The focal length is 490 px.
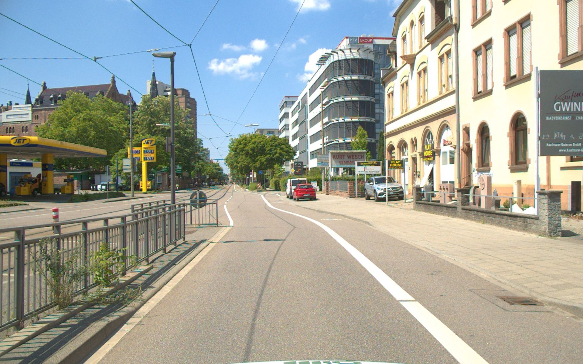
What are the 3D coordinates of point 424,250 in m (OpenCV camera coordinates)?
(2.90, 1.55, 11.09)

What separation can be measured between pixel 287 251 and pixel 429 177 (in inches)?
855

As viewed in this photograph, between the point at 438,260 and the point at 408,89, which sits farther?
the point at 408,89

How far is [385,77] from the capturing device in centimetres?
3957

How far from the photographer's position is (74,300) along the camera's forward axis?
5451mm

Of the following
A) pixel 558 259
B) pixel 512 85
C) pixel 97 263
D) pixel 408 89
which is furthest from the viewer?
pixel 408 89

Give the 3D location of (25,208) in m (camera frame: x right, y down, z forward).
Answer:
(-20.34, 2.10, 36.86)

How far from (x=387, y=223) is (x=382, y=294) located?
11.5 m

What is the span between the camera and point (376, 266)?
893 centimetres

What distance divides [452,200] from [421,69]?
1252 centimetres

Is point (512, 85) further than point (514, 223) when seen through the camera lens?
Yes

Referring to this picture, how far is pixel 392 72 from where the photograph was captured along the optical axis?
123 ft

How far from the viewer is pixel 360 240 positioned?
12.9 m

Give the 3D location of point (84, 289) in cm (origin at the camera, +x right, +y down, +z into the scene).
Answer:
(-262, 130, 606)

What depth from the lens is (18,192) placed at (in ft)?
174

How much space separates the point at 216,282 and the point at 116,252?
59.4 inches

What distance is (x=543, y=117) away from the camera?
13.2 metres

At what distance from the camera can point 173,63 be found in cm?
1207

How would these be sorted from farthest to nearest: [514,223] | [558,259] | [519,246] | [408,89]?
[408,89] > [514,223] > [519,246] > [558,259]

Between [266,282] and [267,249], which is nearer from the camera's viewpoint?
[266,282]

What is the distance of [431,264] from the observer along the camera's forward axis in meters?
9.07

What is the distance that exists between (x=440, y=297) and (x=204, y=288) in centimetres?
327

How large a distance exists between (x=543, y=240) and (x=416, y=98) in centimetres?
2217
